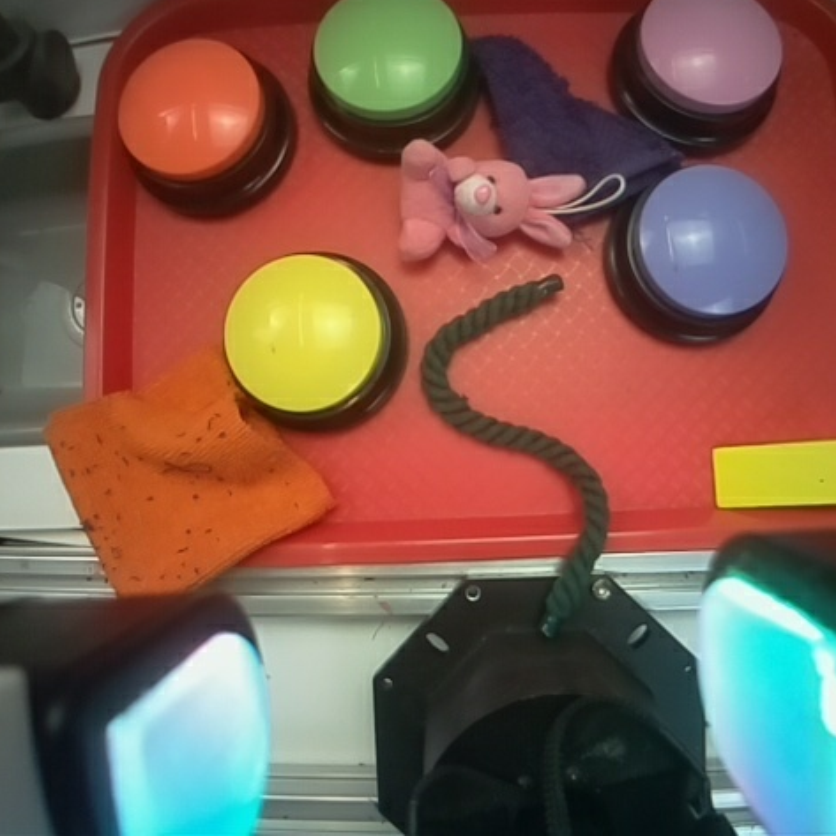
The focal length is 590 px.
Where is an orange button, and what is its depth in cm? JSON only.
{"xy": [190, 110], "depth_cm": 26.7}
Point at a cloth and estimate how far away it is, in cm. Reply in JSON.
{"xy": [182, 481], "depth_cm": 26.4}
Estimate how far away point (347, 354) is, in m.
0.261
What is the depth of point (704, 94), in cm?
27.1
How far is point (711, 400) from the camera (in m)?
0.298
